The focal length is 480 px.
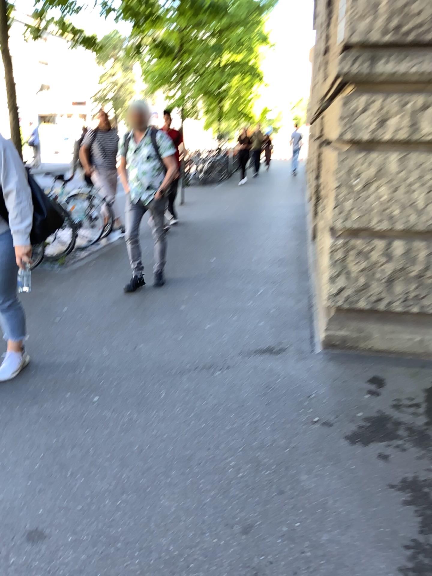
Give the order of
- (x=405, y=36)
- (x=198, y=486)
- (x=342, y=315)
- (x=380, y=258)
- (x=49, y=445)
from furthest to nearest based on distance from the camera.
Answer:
(x=342, y=315) > (x=380, y=258) > (x=405, y=36) > (x=49, y=445) > (x=198, y=486)

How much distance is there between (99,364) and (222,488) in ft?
4.19

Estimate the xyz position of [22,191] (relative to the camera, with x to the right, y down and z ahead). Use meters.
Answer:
(-0.96, -0.47, 2.36)

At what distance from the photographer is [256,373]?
2.81 metres

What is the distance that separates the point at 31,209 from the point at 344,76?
1.83m

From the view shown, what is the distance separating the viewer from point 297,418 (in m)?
2.38

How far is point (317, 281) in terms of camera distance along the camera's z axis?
3045mm

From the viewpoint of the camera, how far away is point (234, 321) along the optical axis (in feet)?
11.7

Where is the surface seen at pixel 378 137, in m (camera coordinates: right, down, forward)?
(0.92, -0.85, 2.73)

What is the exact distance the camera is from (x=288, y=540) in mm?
1686

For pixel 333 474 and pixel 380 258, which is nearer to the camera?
pixel 333 474

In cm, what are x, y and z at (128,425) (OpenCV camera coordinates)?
(-43, 67, 232)

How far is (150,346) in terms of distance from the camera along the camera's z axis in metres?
3.15

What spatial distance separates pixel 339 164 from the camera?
2.80 metres

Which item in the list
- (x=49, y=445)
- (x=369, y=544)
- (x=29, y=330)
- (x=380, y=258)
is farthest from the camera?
(x=29, y=330)

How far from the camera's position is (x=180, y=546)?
1.65 meters

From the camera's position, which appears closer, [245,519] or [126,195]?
[245,519]

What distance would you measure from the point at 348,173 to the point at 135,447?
1917 mm

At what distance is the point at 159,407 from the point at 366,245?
1.56 meters

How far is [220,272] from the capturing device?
4.84m

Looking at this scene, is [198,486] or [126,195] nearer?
[198,486]

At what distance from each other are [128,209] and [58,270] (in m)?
1.19

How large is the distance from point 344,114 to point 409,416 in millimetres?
1666
